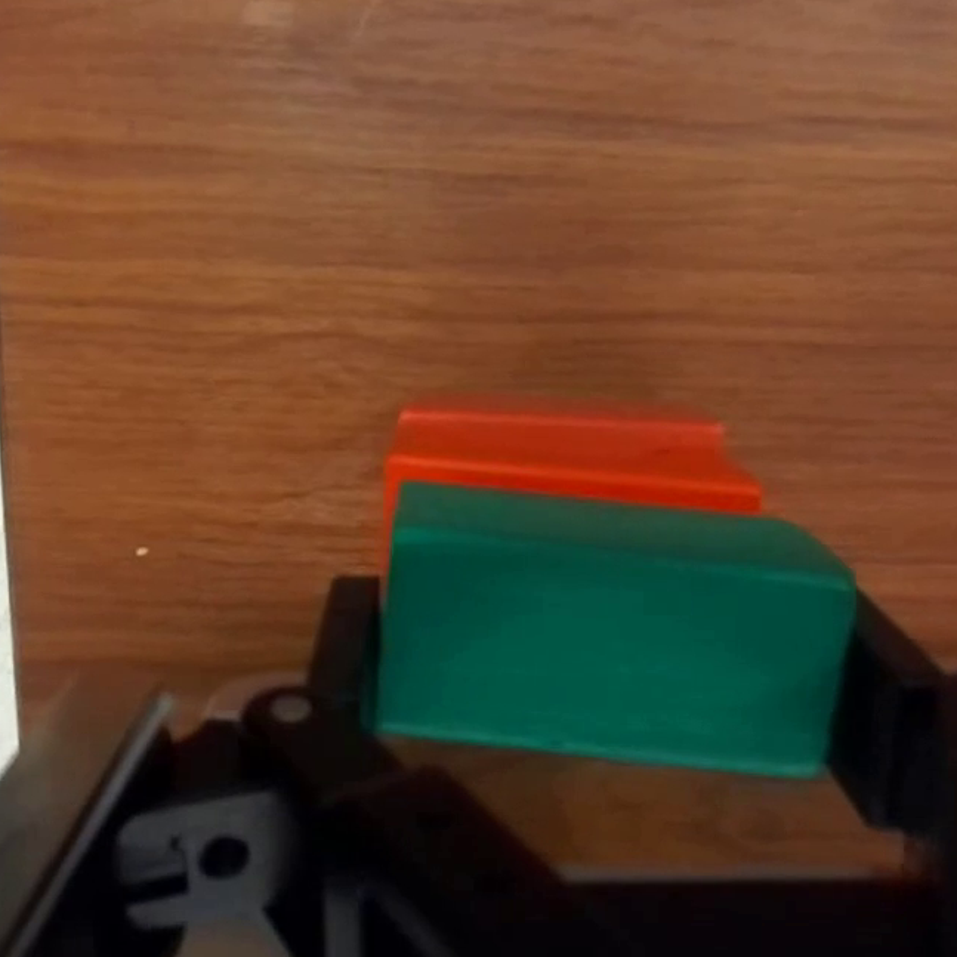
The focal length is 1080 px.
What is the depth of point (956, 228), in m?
0.26
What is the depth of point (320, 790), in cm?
10.2
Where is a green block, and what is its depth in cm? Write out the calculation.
Position in the image: (607, 629)
Edge pixels: (384, 607), (843, 653)
Size in the image = sqrt((843 - 384)^2 + (653 - 607)^2) = 461 px
Physical size ≈ 6.3 cm
Distance = focal length * physical size / size in the image = 1080 * 6.3 / 461 = 14.8 cm
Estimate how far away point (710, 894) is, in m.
0.10
